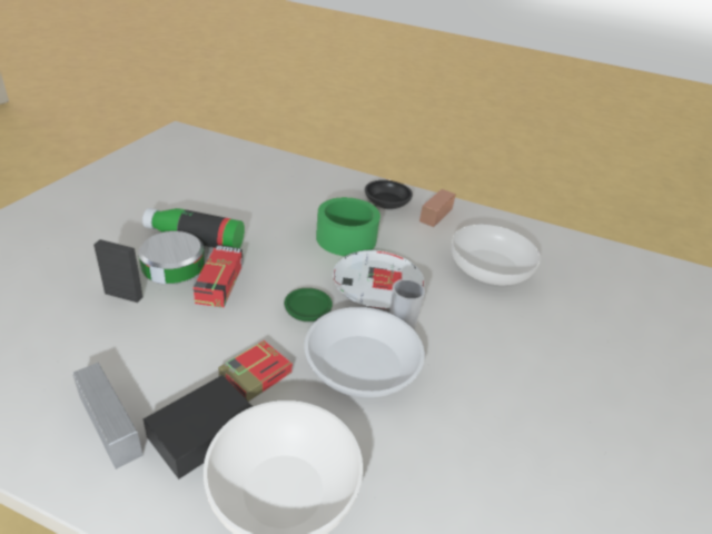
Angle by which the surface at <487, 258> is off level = 0 degrees
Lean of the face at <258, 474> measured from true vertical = 89 degrees
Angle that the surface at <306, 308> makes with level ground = 0 degrees
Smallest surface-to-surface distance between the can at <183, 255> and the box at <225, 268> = 1 centimetre
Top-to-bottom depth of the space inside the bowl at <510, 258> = 3 centimetres
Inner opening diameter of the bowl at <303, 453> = 13 centimetres
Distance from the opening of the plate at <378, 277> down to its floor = 1 centimetre
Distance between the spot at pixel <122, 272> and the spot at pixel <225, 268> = 13 centimetres
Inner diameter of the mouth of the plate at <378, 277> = 13 centimetres
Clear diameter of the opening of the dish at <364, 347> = 13 centimetres
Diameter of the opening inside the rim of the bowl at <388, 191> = 8 centimetres
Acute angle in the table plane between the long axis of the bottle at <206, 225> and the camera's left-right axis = 12 degrees
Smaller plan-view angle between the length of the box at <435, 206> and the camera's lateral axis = 58 degrees
